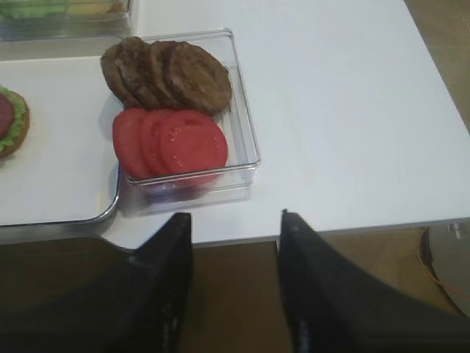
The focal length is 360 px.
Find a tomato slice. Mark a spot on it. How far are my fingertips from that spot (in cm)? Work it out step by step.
Where the fingertips would meet: pixel (235, 238), depth ≈ 12.2 cm
Tomato slice: pixel (128, 123), depth ≈ 35.3 cm
Ahead = object depth - fingertip depth = 35.3 - 12.2 = 23.1 cm
Right of the fingertips ≈ -10.7 cm
Down from the fingertips ≈ -6.7 cm
Straight-line distance = √(ahead² + right² + down²) = √(23.1² + (-10.7)² + (-6.7)²) = 26.3 cm
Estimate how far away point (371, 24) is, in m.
0.518
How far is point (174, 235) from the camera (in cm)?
9.8
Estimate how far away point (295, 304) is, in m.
0.096
